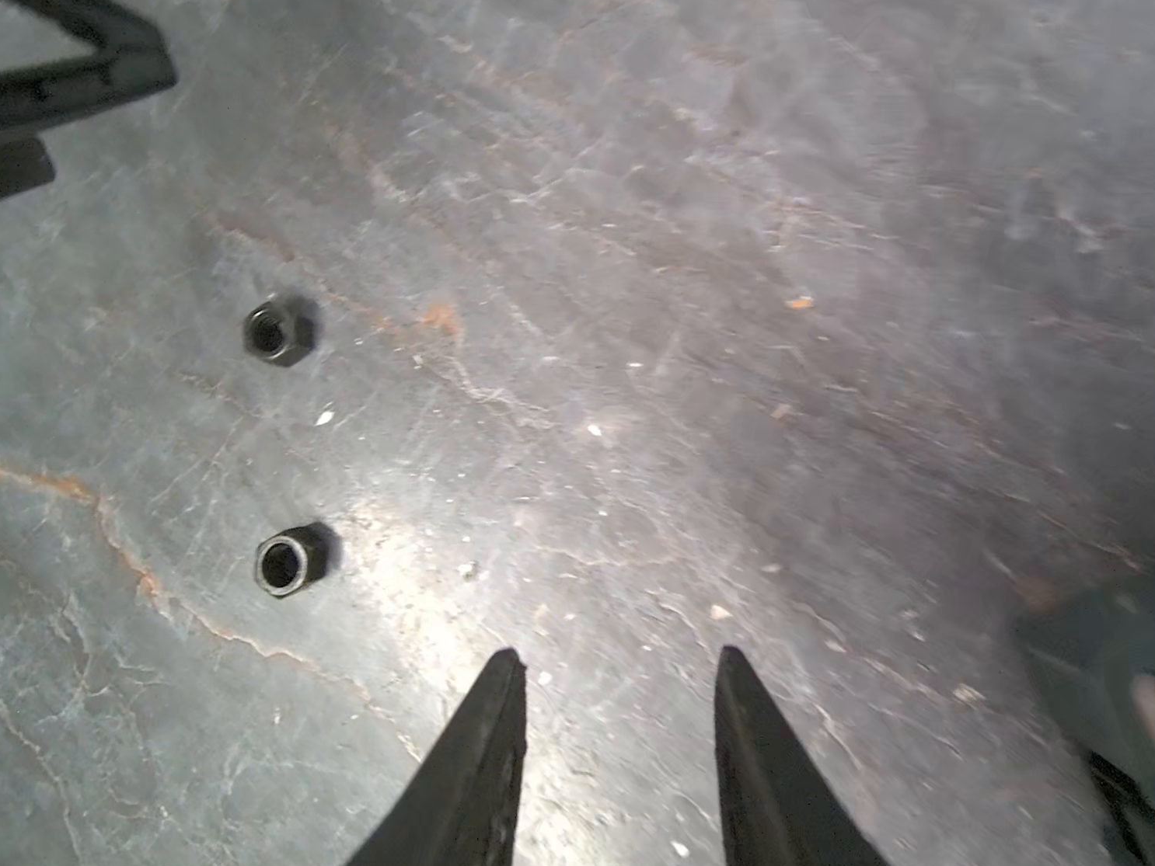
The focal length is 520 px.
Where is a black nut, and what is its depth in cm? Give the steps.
Pixel: (276, 329)
Edges: (256, 356), (301, 311)
Apparent span = √((301 - 256)² + (356 - 311)²) = 64 px
Physical span ≈ 2.4 cm
Depth = focal length × physical span / apparent span = 520 × 2.4 / 64 = 19.5 cm
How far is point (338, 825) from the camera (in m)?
0.19
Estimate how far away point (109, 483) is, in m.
0.21
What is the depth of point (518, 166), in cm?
21.3
